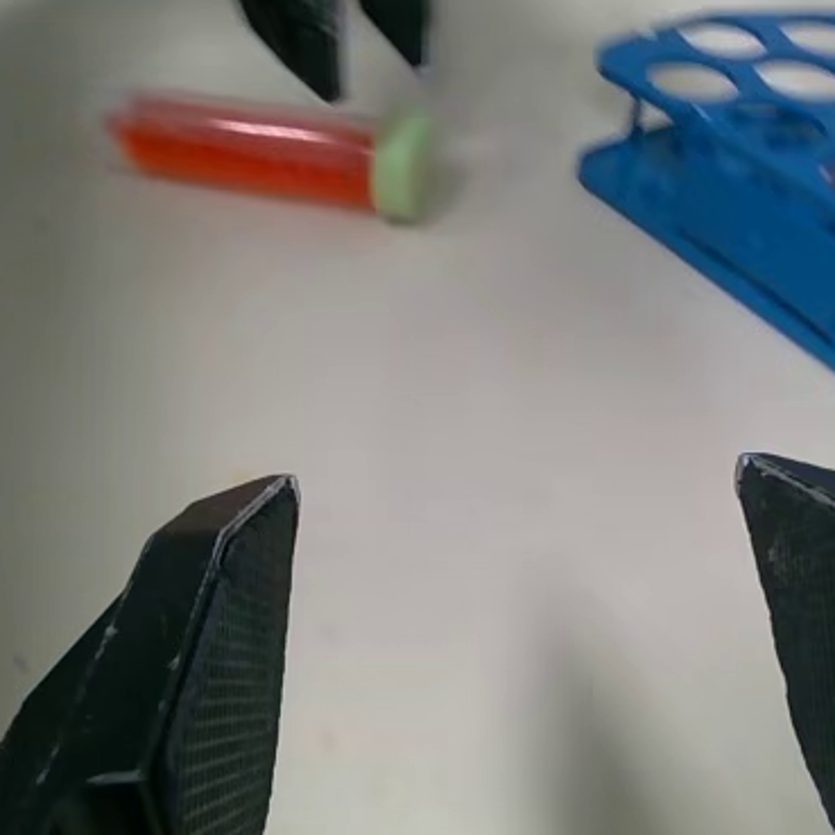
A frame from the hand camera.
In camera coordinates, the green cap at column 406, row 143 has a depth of eleven inches.
